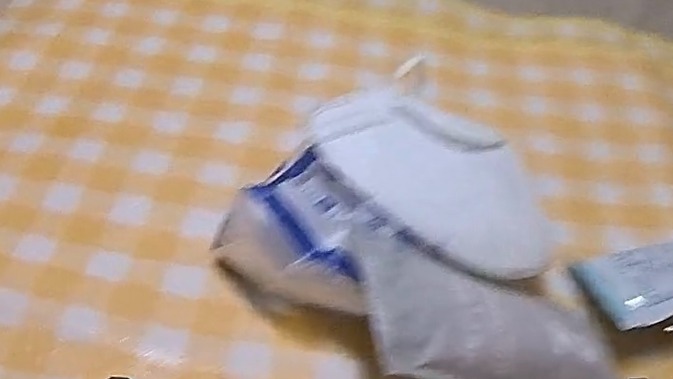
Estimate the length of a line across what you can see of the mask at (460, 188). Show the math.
Real size ≈ 13.0 cm
Endpoints: (335, 103), (554, 252)
Size in the image = √((554 - 335)² + (252 - 103)²) = 265 px
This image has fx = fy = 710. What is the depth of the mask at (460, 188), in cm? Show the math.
Distance = focal length × real size / size in the image = 710 × 13.0 / 265 = 34.8 cm
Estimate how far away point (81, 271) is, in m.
0.32
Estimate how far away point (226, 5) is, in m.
0.51
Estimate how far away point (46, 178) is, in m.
0.36
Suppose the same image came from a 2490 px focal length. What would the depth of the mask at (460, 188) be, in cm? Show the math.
Distance = focal length × real size / size in the image = 2490 × 13.0 / 265 = 122.2 cm
